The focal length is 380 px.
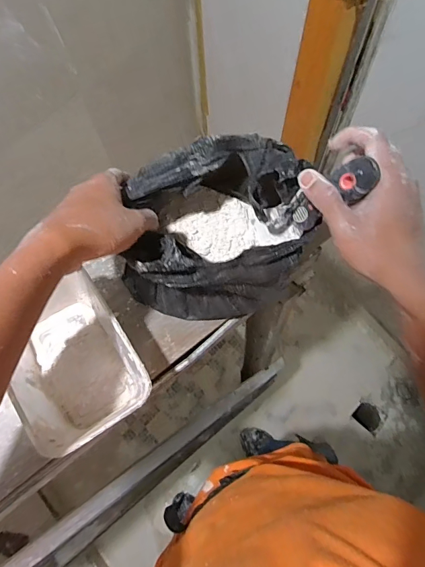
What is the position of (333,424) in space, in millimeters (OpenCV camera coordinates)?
(459, 536, 1449)

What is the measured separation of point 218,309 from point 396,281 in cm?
20.4

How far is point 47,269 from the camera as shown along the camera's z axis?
0.287 metres

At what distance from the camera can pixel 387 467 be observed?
1.376 m

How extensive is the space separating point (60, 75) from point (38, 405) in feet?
3.560

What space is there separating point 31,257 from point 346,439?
144.5cm

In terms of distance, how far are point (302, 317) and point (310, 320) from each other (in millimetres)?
36

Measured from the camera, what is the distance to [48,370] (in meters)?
0.424

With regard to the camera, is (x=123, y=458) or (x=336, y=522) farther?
(x=123, y=458)

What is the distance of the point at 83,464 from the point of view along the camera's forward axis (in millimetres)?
1389

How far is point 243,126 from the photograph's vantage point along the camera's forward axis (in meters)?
1.375

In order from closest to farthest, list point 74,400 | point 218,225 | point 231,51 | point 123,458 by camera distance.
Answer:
point 74,400 → point 218,225 → point 231,51 → point 123,458

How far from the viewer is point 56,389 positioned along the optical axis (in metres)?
0.423

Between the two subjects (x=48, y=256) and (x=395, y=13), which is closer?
(x=48, y=256)

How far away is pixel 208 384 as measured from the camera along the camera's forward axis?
1.485m

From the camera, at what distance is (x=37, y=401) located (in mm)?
388

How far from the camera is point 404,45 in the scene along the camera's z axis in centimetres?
79.2

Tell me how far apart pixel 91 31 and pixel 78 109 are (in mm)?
228

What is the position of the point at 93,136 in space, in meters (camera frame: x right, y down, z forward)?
(-0.420, -0.520, 1.347)

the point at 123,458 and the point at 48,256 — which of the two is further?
the point at 123,458

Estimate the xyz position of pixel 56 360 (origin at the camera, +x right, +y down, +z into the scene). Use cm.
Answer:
(-17.5, 8.7, 42.8)

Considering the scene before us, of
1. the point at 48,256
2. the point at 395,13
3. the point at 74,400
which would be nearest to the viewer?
the point at 48,256

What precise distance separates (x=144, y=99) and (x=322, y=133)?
2.425 feet
